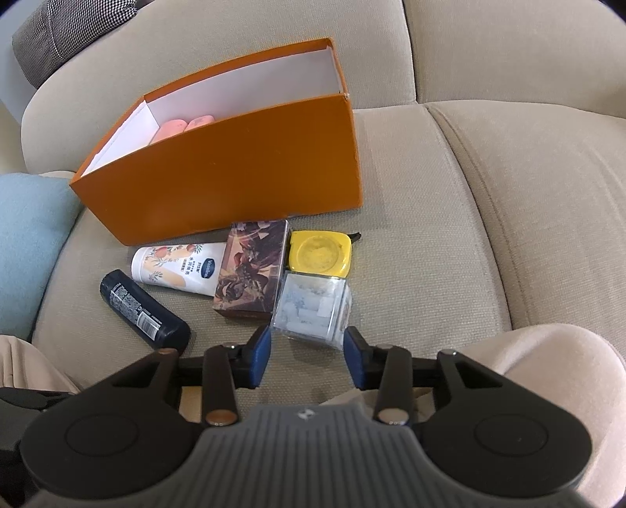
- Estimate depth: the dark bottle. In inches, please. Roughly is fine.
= 10
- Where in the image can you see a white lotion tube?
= (176, 266)
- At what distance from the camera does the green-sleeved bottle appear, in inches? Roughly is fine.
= not in the image
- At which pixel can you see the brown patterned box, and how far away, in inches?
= (250, 269), 10 inches
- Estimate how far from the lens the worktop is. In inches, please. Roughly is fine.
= no worktop in view
